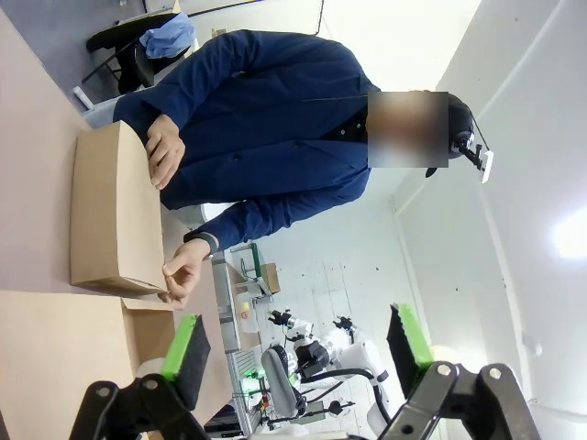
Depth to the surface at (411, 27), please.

7.0 feet

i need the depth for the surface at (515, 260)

6.5 feet

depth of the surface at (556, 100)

4.7 feet

